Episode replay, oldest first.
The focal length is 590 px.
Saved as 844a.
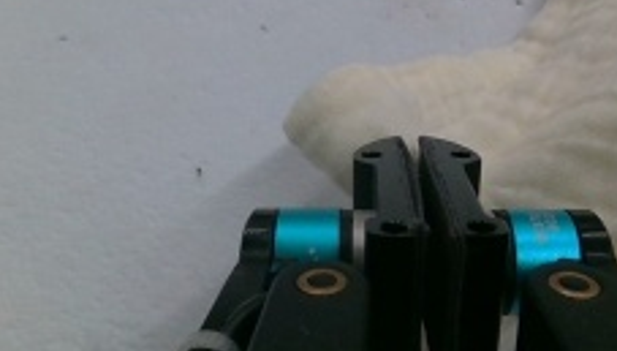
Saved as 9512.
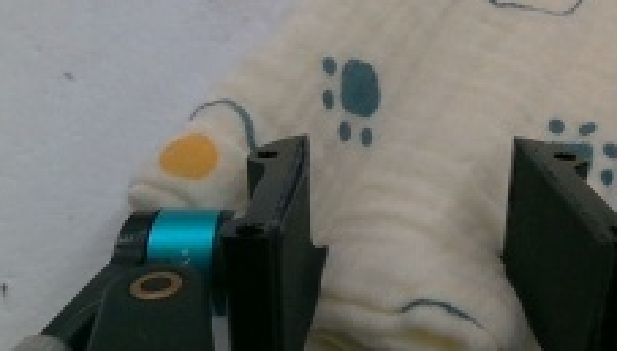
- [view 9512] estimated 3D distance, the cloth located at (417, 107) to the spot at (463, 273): 4 centimetres
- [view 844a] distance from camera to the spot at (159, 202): 14 centimetres
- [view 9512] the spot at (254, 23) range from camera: 14 centimetres
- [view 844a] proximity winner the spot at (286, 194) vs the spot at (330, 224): the spot at (330, 224)
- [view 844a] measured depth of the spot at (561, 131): 12 centimetres
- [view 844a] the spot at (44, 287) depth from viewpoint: 13 centimetres
